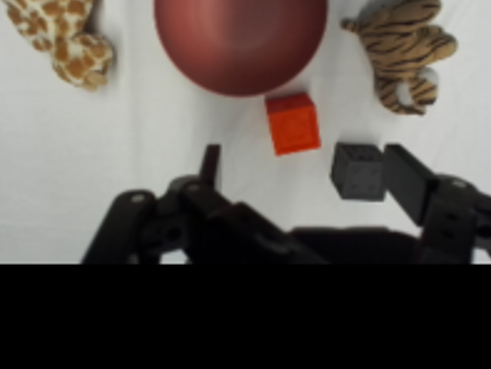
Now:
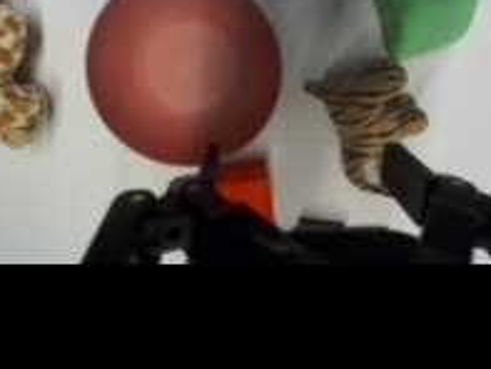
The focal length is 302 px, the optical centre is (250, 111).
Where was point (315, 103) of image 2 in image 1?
[351, 38]
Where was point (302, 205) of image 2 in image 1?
[339, 131]
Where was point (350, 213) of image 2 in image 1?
[382, 137]
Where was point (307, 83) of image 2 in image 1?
[344, 20]
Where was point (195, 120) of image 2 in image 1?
[244, 60]
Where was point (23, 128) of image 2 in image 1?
[99, 71]
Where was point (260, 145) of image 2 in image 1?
[302, 80]
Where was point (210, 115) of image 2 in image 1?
[257, 54]
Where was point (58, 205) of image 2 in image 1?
[127, 142]
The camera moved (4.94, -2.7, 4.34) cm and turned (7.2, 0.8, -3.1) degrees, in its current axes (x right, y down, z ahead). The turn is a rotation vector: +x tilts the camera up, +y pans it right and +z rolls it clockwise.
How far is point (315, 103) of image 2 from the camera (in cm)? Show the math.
In image 1: (351, 38)
Lens distortion: small
With the camera's turn undone = (351, 38) rotated by (-7.2, -0.8, 3.1) degrees = (347, 83)
Shift in x = 347 - 315 = 32 px
Pixels from centre = 347 - 250 = 97 px
Depth = (focal length * move right - pixels from centre * move ahead) / shift = (302 * 4.94 - 97 * 4.34) / 32 = (1491.88 - 420.98) / 32 = 1070.9 / 32 = 33.5 cm
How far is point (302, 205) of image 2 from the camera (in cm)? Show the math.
In image 1: (339, 131)
Lens distortion: small
With the camera's turn undone = (339, 131) rotated by (-7.2, -0.8, 3.1) degrees = (334, 174)
Shift in x = 334 - 302 = 32 px
Pixels from centre = 334 - 250 = 84 px
Depth = (focal length * move right - pixels from centre * move ahead) / shift = (302 * 4.94 - 84 * 4.34) / 32 = (1491.88 - 364.56) / 32 = 1127.32 / 32 = 35.2 cm
